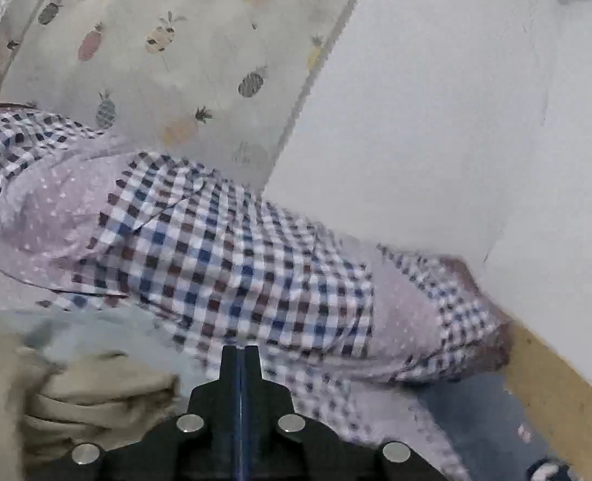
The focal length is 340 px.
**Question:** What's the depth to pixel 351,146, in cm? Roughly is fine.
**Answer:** 114 cm

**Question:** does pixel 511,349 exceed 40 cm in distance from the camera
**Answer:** yep

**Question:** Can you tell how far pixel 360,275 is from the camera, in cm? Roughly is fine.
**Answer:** 83 cm

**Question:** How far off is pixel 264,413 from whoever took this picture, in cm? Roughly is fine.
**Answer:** 8 cm

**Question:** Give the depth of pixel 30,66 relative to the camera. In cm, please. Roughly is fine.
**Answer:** 80 cm

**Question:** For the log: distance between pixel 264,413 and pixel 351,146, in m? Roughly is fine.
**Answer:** 1.14 m

